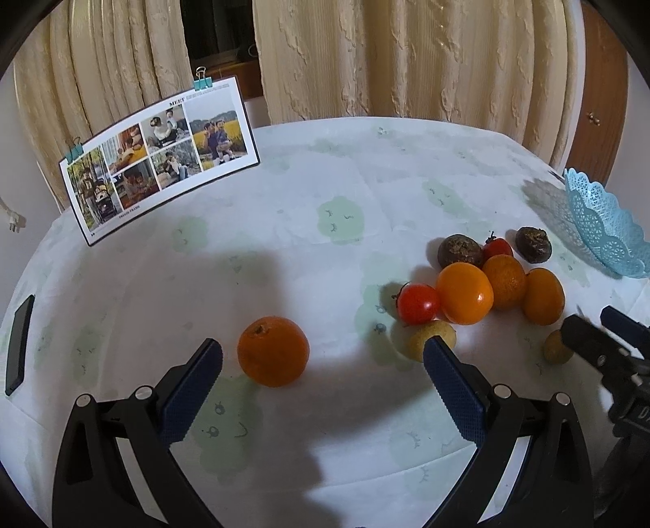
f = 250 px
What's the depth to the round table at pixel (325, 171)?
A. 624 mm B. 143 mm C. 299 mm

C

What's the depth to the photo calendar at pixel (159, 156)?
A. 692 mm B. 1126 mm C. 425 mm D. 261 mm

D

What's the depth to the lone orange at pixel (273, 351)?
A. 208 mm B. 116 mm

B

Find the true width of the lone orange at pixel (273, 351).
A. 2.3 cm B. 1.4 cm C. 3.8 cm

C

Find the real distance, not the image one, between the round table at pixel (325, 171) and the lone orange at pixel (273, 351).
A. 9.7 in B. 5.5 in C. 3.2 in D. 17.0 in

A

